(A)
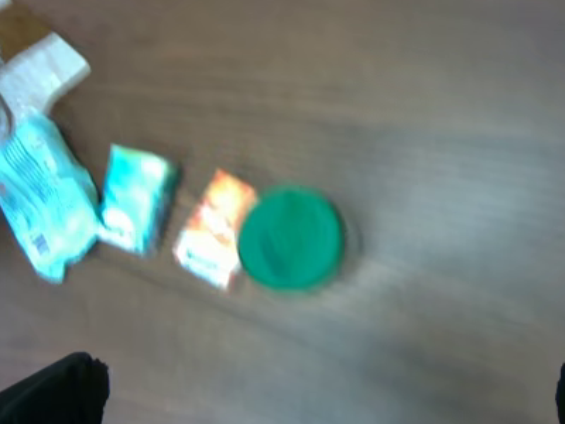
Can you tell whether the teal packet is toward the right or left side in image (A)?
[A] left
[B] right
[A] left
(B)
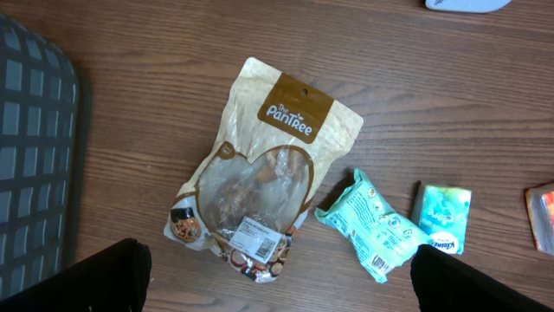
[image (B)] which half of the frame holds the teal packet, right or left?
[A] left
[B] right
[B] right
